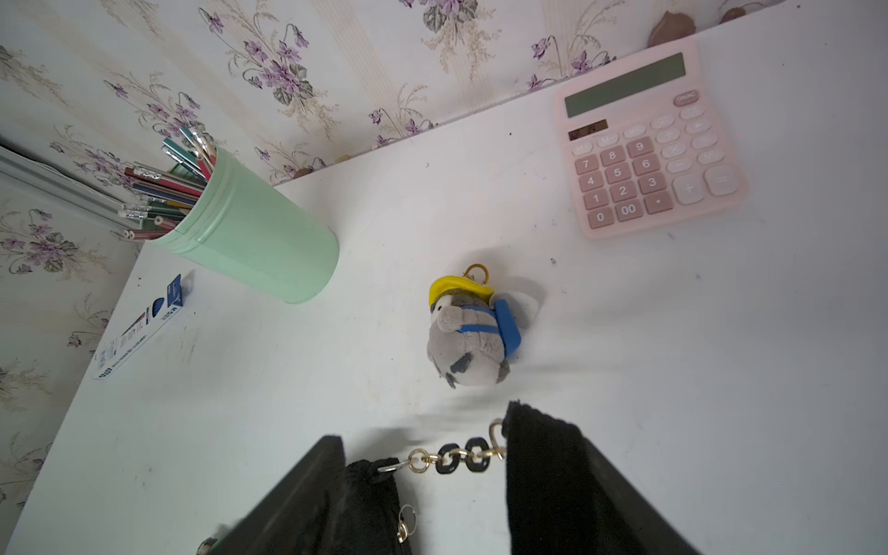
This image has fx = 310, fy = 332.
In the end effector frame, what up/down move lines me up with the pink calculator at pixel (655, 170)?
Up by 4.6 cm.
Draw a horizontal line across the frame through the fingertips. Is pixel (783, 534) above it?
No.
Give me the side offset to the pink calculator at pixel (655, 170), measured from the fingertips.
Right by 16.9 cm.
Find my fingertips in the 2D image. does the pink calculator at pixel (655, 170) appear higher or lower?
Higher.
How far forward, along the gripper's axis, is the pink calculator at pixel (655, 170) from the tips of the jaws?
Around 20.5 cm.
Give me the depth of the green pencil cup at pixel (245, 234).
Around 29.2 cm.
